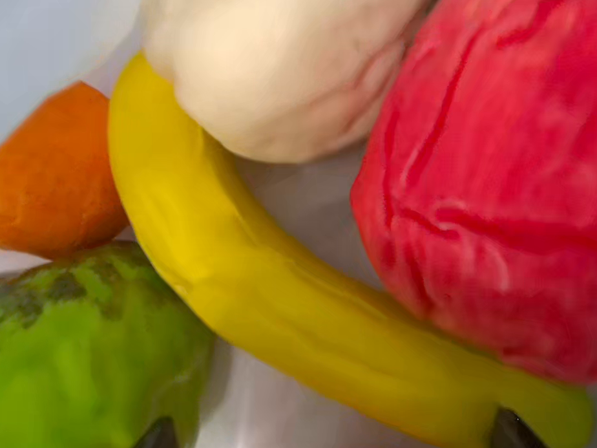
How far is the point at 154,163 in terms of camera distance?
0.117m

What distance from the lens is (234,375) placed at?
151 millimetres

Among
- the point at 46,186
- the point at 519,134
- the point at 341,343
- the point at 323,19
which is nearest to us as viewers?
the point at 519,134

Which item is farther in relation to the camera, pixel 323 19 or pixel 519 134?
pixel 323 19

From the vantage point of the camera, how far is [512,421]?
0.289ft

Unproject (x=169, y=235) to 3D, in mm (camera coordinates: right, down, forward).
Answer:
(-32, 2, 115)

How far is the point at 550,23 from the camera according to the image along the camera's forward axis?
61 mm

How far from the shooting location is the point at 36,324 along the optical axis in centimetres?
10.1

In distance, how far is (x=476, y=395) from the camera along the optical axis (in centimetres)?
9.5

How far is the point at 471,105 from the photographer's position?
0.067 meters

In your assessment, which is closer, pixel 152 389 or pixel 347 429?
pixel 152 389

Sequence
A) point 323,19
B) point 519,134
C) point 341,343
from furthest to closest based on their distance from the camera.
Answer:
point 341,343 > point 323,19 > point 519,134

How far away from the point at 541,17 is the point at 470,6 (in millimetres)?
12

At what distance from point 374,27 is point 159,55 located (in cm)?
4.8

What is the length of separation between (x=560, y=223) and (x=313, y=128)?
0.054 metres

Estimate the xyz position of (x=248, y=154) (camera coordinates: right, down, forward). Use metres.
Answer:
(-0.012, -0.016, 0.106)

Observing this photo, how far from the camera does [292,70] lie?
0.087 meters

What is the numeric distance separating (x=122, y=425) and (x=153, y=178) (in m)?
0.054

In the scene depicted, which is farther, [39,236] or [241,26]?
[39,236]

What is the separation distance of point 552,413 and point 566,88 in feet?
0.226

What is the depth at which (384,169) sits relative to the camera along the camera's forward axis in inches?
2.98

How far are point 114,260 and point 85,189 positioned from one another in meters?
0.024

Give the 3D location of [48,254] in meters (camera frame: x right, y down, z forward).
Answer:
(-0.074, 0.008, 0.136)
